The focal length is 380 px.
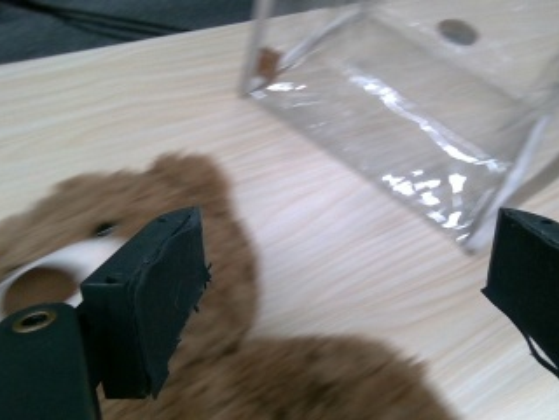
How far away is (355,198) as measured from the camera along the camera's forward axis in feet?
1.00

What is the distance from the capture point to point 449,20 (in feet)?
1.44

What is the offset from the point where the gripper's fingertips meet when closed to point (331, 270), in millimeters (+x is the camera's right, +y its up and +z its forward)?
(18, -36, 162)

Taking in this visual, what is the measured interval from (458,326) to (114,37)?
1.47 m

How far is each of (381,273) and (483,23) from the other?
1.194 feet

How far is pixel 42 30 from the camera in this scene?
135.8 cm

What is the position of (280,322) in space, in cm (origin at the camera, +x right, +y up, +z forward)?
(0.1, -7.5, 25.5)

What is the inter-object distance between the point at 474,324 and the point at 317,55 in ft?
0.97

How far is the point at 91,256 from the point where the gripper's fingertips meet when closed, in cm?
9.7

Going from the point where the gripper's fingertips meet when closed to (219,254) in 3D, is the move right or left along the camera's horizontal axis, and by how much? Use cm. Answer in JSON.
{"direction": "left", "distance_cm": 4.9}

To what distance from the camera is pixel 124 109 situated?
34.6cm

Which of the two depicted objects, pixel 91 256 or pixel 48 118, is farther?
pixel 48 118

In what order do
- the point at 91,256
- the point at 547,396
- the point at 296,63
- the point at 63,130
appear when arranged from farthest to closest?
1. the point at 296,63
2. the point at 63,130
3. the point at 547,396
4. the point at 91,256

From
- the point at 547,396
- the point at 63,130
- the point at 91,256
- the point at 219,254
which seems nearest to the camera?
the point at 91,256

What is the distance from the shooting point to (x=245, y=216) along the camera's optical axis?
295mm

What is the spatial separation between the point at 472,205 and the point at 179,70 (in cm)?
29.7

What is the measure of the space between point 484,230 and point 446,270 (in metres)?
0.05

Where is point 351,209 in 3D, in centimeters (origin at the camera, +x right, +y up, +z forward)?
(5.8, 0.1, 30.1)

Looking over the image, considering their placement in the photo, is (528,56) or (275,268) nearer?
(275,268)

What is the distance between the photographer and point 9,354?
0.06m

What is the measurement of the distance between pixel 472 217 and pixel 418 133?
9.4 cm

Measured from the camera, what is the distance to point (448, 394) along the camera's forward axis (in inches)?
9.19

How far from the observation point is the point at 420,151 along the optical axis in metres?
0.33

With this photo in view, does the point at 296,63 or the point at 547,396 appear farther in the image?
the point at 296,63

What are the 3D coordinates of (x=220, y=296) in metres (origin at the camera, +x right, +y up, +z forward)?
(-0.027, -0.040, 0.179)

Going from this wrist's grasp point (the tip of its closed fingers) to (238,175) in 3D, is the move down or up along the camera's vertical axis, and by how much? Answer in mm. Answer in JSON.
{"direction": "up", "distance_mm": 35}

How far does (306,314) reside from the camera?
0.26 metres
